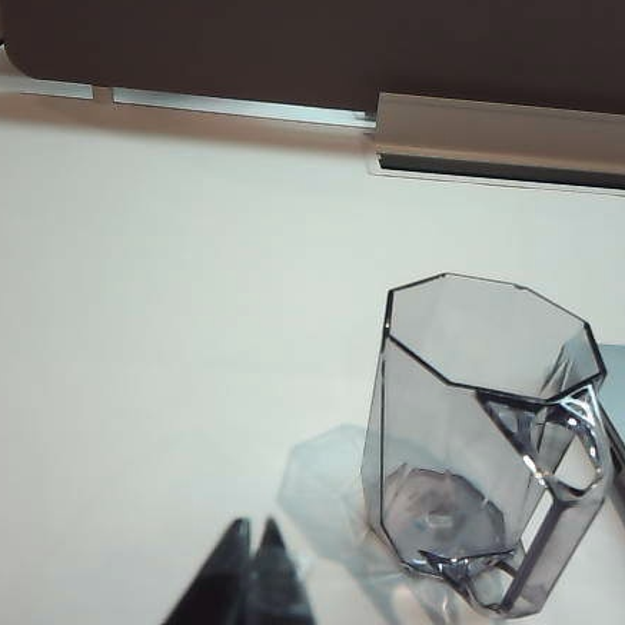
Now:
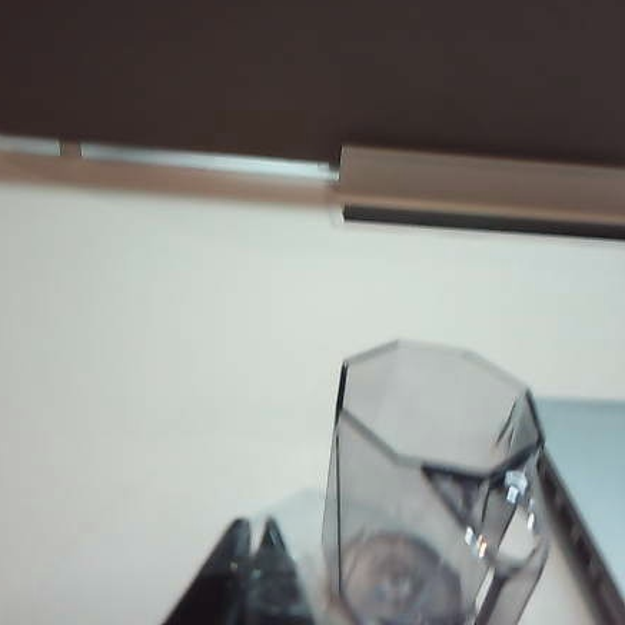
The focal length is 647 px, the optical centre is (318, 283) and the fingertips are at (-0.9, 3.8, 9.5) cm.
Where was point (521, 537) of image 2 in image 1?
[579, 467]
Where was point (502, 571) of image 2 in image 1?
[561, 497]
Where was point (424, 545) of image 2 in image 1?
[467, 481]
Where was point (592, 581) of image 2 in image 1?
out of view
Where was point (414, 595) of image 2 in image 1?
[456, 529]
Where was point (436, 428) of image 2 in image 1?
[485, 362]
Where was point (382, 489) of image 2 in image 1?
[428, 421]
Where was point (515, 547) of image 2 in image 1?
[572, 476]
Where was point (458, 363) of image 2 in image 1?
[512, 294]
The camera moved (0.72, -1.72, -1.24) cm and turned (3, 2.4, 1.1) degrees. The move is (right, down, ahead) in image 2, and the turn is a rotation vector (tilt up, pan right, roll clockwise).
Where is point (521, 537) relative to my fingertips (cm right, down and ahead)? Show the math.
In image 1: (579, 467)
Lens distortion: small
Corrected for the turn = (579, 467) rotated by (-3, -2.4, -1.1) degrees = (556, 496)
Shift in y = 496 - 537 = -41 px
Pixels from centre = 496 - 283 = 213 px
Depth = (focal length * move down - pixels from centre * move ahead) / shift = (647 * (-1.72) - 213 * (-1.24)) / (-41) = (-1112.84 - (-264.12)) / (-41) = -848.72 / (-41) = 20.7 cm
Right of the camera = (x - centre x) * depth / focal length = (521 - 318) * 20.7 / 647 = 6.5 cm
Down from the camera = (y - centre y) * depth / focal length = (537 - 283) * 20.7 / 647 = 8.1 cm
Offset = (right, down, depth) - fingertips = (6.5, 8.1, 20.7) - (-0.9, 3.8, 9.5) = (7.4, 4.3, 11.2) cm
Would closing now pinch that exact spot? no
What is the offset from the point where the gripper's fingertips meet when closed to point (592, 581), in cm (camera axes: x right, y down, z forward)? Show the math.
In image 1: out of view, so can't triangulate
Depth by eye ≈ 30.3 cm
Right of the camera ≈ 12.7 cm
Down from the camera ≈ 13.8 cm
Offset = (right, down, depth) - fingertips = (12.7, 13.8, 30.3) - (-0.9, 3.8, 9.5) = (13.6, 10.0, 20.8) cm
Would closing now pinch that exact spot? no
